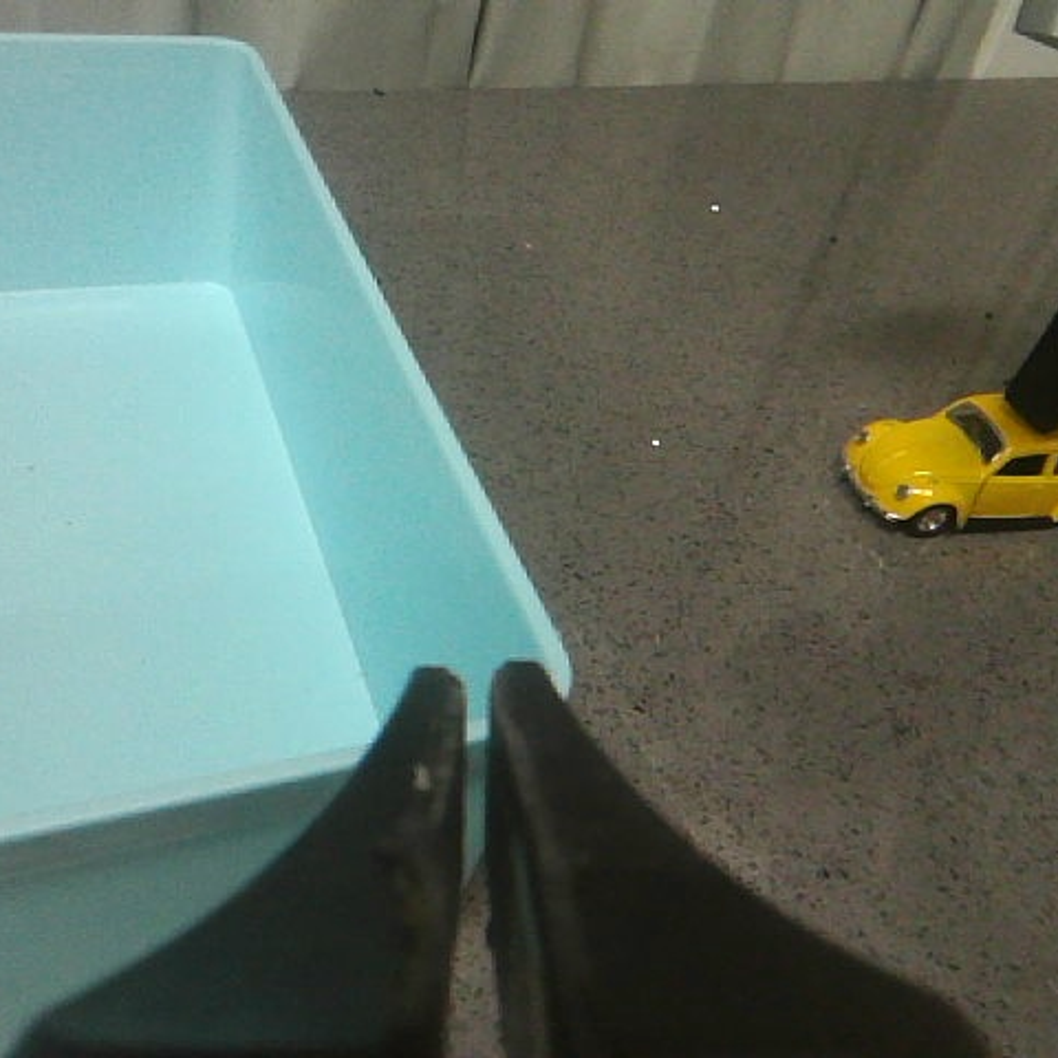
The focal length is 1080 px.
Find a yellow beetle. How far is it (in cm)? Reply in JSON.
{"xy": [951, 468], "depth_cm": 40.8}
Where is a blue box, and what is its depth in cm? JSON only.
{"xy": [133, 519], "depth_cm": 35.6}
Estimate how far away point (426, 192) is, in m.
0.572
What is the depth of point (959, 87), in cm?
83.4
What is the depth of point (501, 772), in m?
0.097
